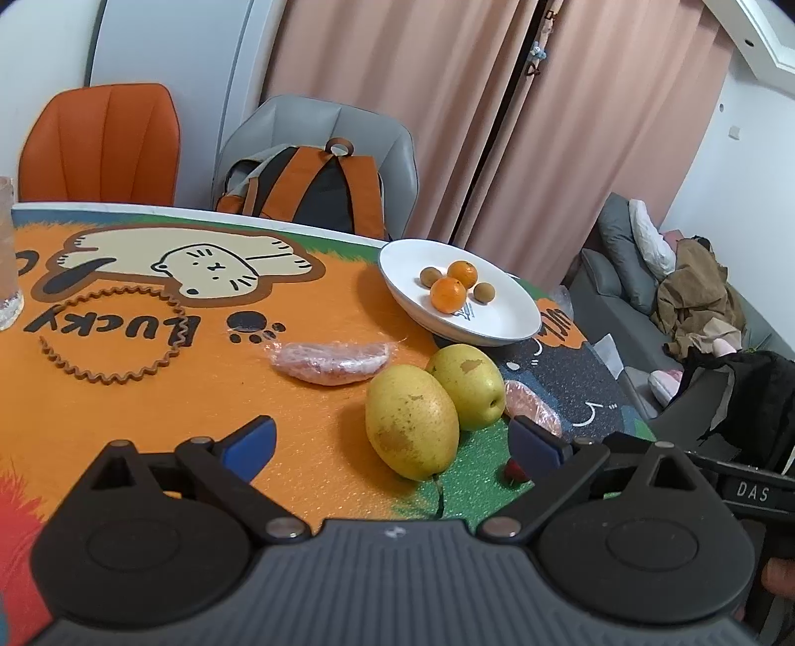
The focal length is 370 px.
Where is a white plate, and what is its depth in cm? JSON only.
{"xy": [509, 319], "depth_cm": 43.9}
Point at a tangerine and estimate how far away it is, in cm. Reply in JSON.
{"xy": [448, 294], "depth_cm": 40.0}
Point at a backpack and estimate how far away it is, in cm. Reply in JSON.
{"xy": [302, 185], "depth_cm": 69.1}
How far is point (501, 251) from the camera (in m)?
1.81
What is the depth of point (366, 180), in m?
0.73
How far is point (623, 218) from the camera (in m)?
1.82
